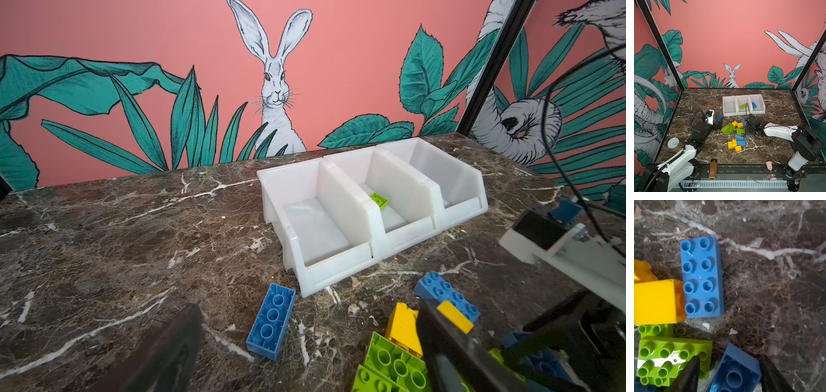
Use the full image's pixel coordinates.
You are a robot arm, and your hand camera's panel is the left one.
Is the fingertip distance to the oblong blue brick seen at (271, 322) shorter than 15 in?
yes
